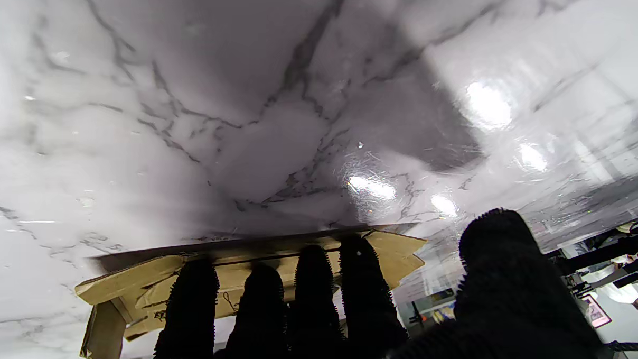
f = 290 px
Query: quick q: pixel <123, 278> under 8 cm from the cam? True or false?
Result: false
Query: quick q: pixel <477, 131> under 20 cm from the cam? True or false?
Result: true
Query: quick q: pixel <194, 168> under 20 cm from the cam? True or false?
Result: true
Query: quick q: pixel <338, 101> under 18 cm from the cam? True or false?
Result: true
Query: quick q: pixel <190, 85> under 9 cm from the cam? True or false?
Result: true
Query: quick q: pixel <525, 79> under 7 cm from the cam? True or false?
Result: false
